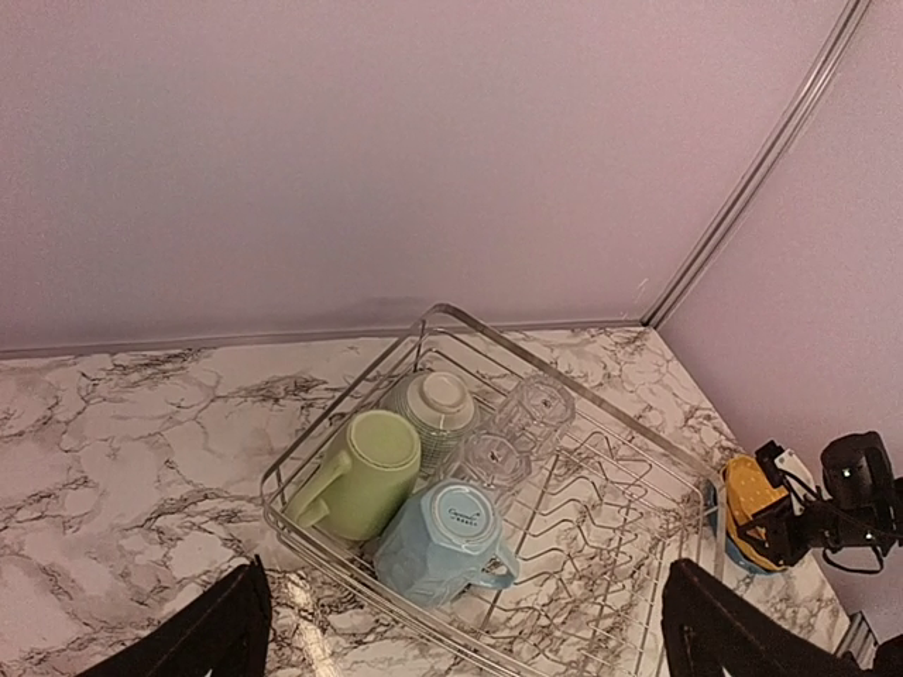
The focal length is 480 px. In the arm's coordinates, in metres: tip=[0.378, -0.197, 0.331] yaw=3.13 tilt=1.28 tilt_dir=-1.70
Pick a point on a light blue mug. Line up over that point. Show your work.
Light blue mug: pixel (440, 542)
Going straight down, the gripper lands: below the picture
Offset right in the picture ≈ 0.057 m
Offset up in the picture ≈ 0.101 m
Picture right, in the arm's axes = (cos(yaw), sin(yaw)) = (cos(3.13), sin(3.13)) = (-1.000, 0.012)
Picture up, in the arm's axes = (-sin(yaw), cos(yaw)) = (-0.012, -1.000)
Move = offset right * picture right + offset up * picture up = 0.057 * (-1.000, 0.012) + 0.101 * (-0.012, -1.000) = (-0.058, -0.100) m
Goal = tip + move = (0.378, -0.197) + (-0.058, -0.100) = (0.320, -0.297) m
Length of the move = sqrt((-0.058)^2 + (-0.100)^2) = 0.116 m
Lined up already (within 0.02 m)? 0.116 >= 0.02, so no
